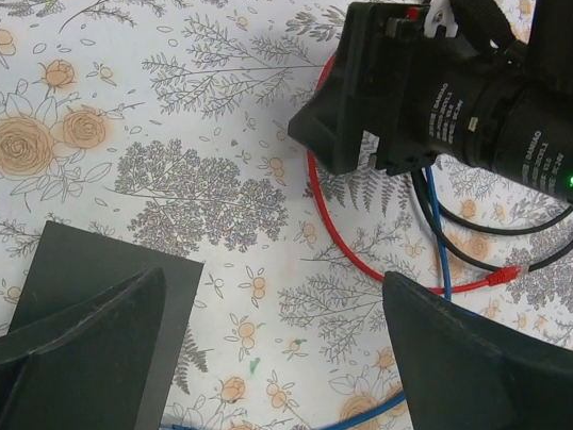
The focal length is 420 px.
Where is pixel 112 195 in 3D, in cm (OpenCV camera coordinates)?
(-11.9, -1.3, 28.3)

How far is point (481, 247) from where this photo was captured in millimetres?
425

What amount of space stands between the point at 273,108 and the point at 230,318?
6.71 inches

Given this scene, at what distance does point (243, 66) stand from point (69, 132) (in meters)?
0.140

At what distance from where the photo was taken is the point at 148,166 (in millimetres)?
295

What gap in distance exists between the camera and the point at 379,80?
0.809 ft

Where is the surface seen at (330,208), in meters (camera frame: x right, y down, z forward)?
(0.037, -0.006, 0.355)

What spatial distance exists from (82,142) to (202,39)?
12.1cm

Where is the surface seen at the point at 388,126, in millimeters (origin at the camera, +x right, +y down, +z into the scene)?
(61, -53, 254)

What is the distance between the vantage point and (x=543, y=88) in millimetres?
201

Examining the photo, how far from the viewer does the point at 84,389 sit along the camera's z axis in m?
0.087

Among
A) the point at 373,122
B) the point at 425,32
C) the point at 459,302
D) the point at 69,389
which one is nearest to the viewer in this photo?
the point at 69,389

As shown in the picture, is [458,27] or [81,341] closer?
[81,341]

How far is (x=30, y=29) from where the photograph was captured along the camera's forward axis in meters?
0.273

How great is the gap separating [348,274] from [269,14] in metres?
0.227

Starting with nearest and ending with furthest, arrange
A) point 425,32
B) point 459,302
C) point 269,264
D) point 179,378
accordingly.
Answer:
point 425,32 → point 179,378 → point 269,264 → point 459,302

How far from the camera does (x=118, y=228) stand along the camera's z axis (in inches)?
11.12

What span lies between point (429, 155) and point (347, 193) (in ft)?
0.296

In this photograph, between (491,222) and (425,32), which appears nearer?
(425,32)

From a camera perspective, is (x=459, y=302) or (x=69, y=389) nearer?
(x=69, y=389)

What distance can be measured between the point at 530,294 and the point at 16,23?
1.698 feet

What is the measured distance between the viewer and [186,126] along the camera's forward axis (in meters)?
0.311

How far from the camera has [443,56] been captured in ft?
0.787
